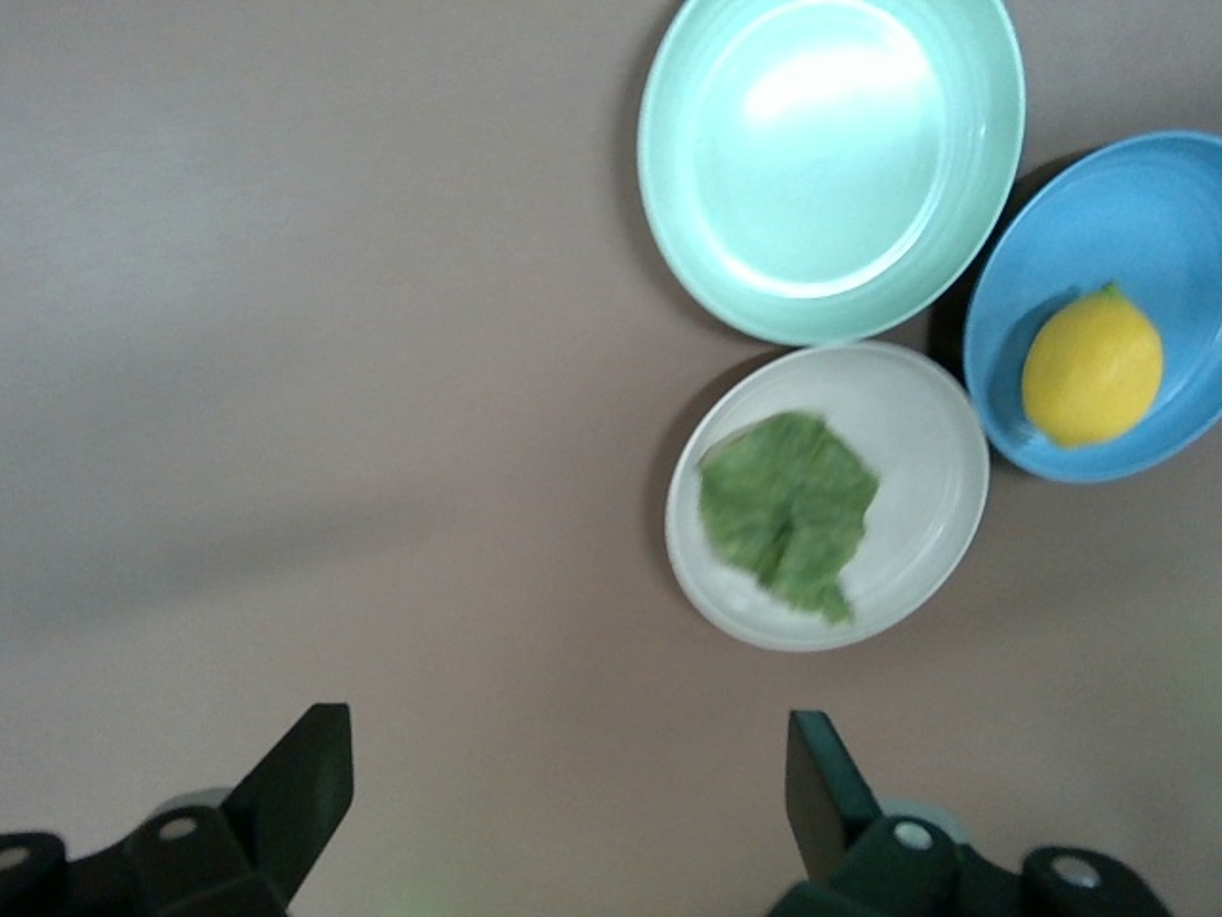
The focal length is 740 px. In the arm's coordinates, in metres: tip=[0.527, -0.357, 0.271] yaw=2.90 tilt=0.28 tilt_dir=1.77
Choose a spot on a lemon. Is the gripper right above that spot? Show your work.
Lemon: at (1093, 371)
Going straight down, the gripper lands at: (538, 416)
Error right in the picture ≈ 0.295 m
Error up in the picture ≈ 0.025 m
Picture right, in the arm's axes = (cos(yaw), sin(yaw)) = (cos(2.90), sin(2.90)) = (-0.971, 0.239)
Picture up, in the arm's axes = (-sin(yaw), cos(yaw)) = (-0.239, -0.971)
Move = error right × picture right + error up × picture up = 0.295 × (-0.971, 0.239) + 0.025 × (-0.239, -0.971) = (-0.292, 0.046) m
New position = tip + move = (0.527, -0.357) + (-0.292, 0.046) = (0.235, -0.311) m
Length of the move = √((-0.292)² + 0.046²) = 0.296 m
Lined up (within 0.02 m)? 0.296 ≥ 0.02, so no
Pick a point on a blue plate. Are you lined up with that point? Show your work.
Blue plate: at (1131, 218)
Going straight down, the gripper lands at: (538, 416)
Error right in the picture ≈ 0.339 m
Error up in the picture ≈ 0.102 m
Picture right, in the arm's axes = (cos(yaw), sin(yaw)) = (cos(2.90), sin(2.90)) = (-0.971, 0.239)
Picture up, in the arm's axes = (-sin(yaw), cos(yaw)) = (-0.239, -0.971)
Move = error right × picture right + error up × picture up = 0.339 × (-0.971, 0.239) + 0.102 × (-0.239, -0.971) = (-0.354, -0.018) m
New position = tip + move = (0.527, -0.357) + (-0.354, -0.018) = (0.173, -0.375) m
Length of the move = √((-0.354)² + (-0.018)²) = 0.354 m
Lined up (within 0.02 m)? 0.354 ≥ 0.02, so no
